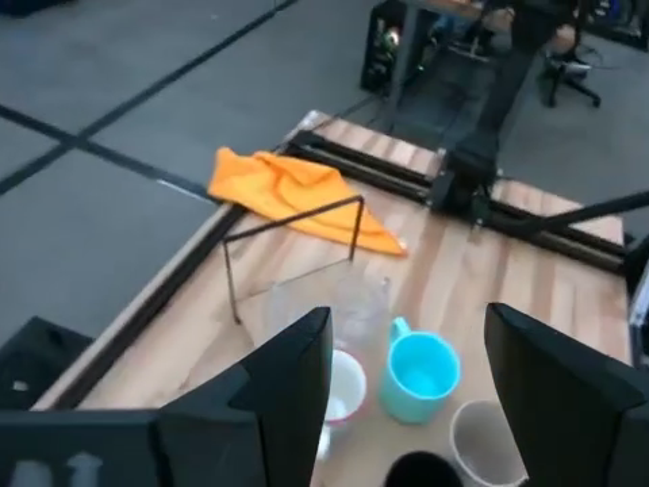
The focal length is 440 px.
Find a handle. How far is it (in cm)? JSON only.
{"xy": [399, 329], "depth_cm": 55.8}
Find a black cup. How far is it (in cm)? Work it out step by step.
Pixel: (421, 468)
Opposite edges: (391, 469), (453, 469)
Apparent size = 453 - 391 = 62 px
Physical size ≈ 5.8 cm
Depth = focal length * physical size / apparent size = 440 * 5.8 / 62 = 41.2 cm
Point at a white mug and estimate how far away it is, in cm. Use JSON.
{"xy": [349, 374], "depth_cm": 48.3}
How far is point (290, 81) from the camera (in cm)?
287.8
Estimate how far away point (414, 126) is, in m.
2.607
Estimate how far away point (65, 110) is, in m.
2.313
